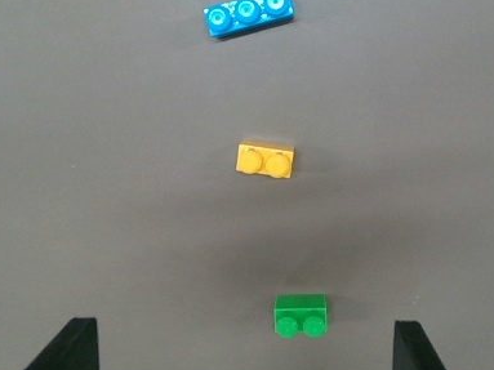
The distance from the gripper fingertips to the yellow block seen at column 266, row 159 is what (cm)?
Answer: 40.3 centimeters
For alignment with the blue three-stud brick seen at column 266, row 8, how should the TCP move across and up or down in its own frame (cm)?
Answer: 0.5 centimeters to the left, then 17.2 centimeters up
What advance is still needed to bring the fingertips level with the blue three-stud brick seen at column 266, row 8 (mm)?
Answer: 383 millimeters
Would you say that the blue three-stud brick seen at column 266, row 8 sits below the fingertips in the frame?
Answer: no
